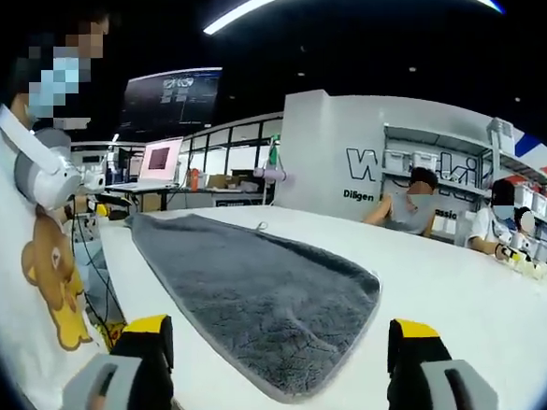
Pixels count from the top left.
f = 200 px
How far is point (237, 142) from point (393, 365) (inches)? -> approximately 204.8 in
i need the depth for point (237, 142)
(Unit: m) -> approximately 4.869 m
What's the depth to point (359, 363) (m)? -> approximately 0.135 m
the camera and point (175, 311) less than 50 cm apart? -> yes
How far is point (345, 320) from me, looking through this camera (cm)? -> approximately 20.2 cm
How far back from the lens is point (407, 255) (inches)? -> approximately 19.9 in
